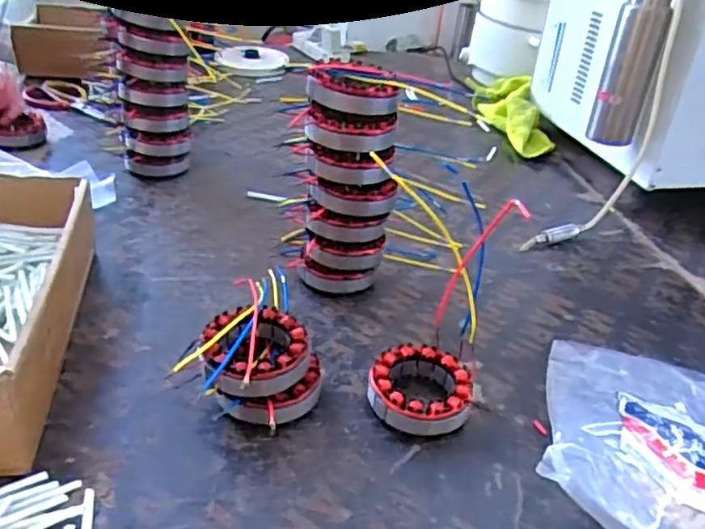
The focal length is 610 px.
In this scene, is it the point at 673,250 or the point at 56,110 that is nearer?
the point at 673,250

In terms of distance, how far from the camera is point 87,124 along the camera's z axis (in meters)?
0.964

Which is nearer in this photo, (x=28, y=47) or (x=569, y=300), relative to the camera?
(x=569, y=300)

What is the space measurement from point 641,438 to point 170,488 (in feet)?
1.150

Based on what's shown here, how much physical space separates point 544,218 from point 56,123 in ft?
2.460

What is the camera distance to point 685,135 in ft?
2.697

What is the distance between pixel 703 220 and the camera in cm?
89.3

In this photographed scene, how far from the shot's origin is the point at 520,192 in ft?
3.002

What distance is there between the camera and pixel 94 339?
1.834ft

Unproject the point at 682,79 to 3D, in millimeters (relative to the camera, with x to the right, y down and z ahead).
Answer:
(422, -236, 784)

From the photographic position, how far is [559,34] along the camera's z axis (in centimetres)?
103.0

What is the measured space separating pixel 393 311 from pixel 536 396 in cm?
16.9

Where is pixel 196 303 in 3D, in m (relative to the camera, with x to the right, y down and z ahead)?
(-0.159, 0.040, 0.623)

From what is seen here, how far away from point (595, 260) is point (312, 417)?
17.43 inches

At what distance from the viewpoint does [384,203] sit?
61.8 centimetres

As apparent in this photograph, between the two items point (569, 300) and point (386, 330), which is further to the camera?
point (569, 300)

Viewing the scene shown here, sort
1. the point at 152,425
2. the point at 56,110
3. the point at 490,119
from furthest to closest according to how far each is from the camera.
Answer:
the point at 490,119, the point at 56,110, the point at 152,425

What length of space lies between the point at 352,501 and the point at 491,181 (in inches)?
24.56

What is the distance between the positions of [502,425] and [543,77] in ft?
2.498

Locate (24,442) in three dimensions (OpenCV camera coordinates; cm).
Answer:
(-22.5, 12.3, 42.2)

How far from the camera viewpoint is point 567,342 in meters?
0.620

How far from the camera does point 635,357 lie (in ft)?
1.963

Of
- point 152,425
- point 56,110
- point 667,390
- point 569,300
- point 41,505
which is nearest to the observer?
point 41,505
